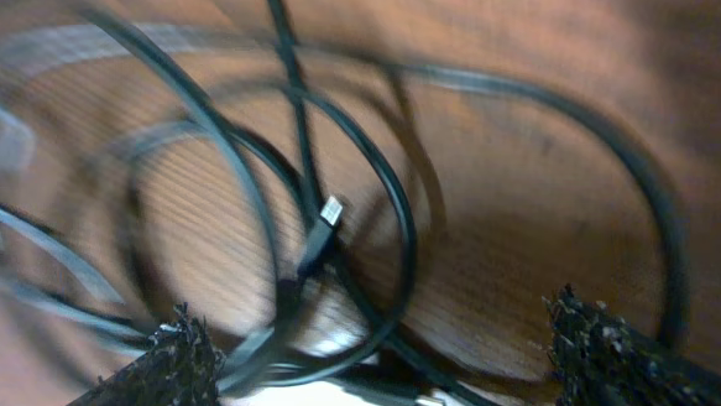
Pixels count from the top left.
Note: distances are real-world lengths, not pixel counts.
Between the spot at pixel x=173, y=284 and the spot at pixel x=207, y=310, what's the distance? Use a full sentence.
The direct distance between the spot at pixel x=173, y=284 and the spot at pixel x=207, y=310 works out to 1.8 centimetres.
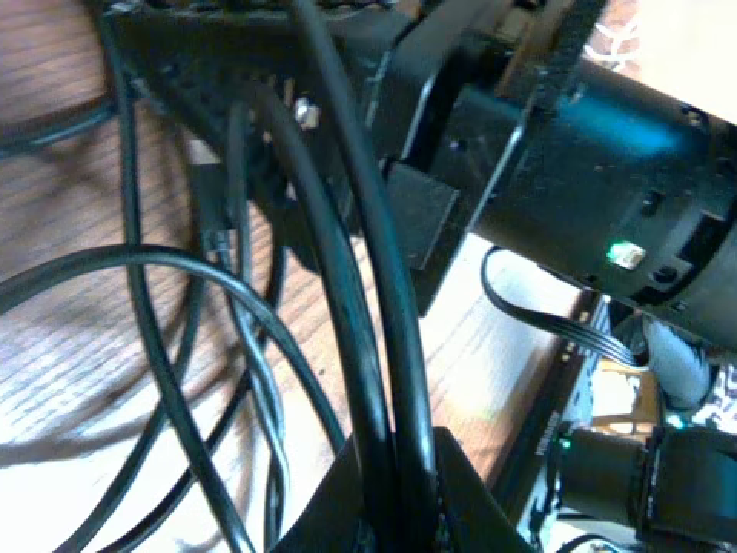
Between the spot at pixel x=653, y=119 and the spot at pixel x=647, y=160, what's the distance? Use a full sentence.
The direct distance between the spot at pixel x=653, y=119 and the spot at pixel x=647, y=160 works out to 1.1 centimetres.
